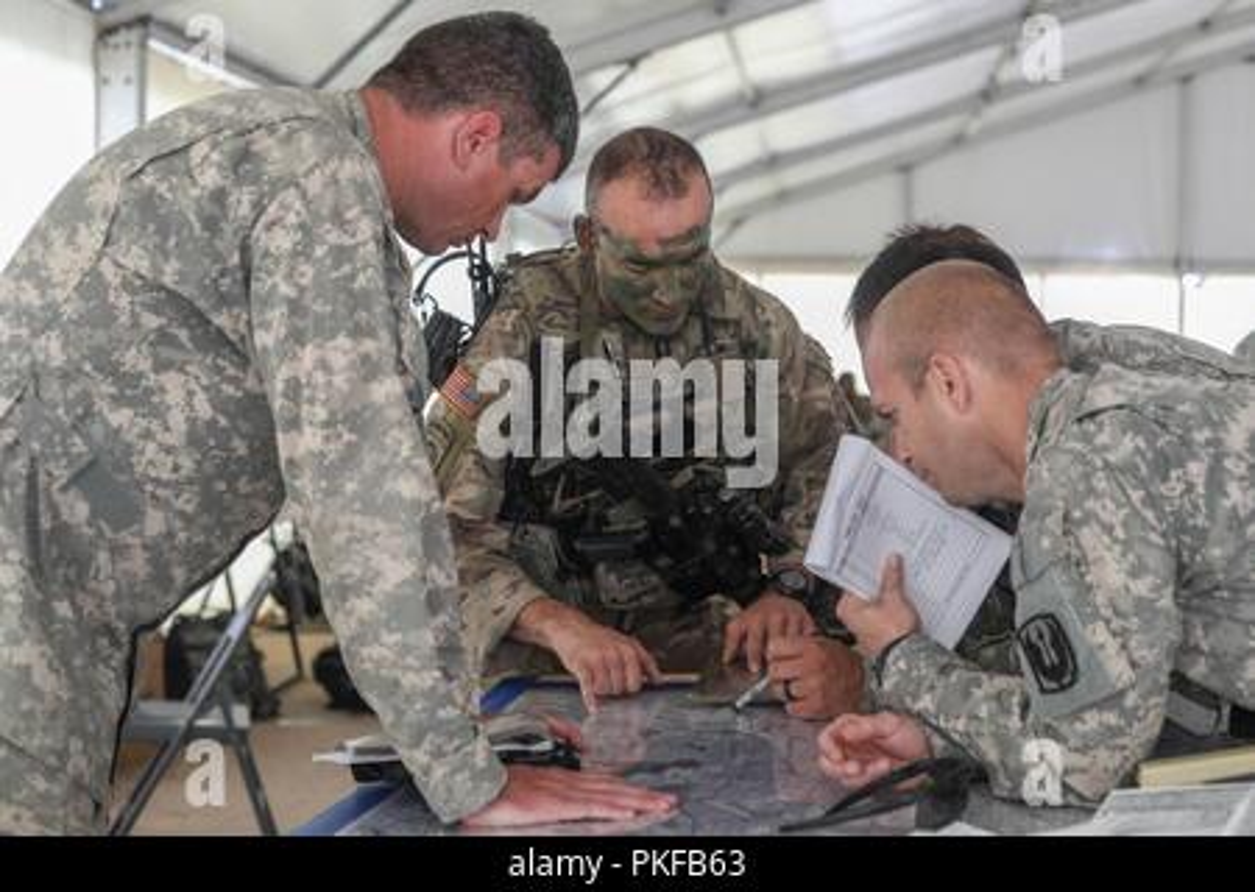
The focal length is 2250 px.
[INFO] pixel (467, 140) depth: 2.7m.
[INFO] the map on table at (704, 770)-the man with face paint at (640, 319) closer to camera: The map on table.
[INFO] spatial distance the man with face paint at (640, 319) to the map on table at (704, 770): 1.0m.
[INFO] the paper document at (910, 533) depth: 2.9m.
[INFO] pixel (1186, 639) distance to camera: 2.5m.
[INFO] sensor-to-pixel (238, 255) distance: 2.5m.
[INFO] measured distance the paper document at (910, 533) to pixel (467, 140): 0.8m.
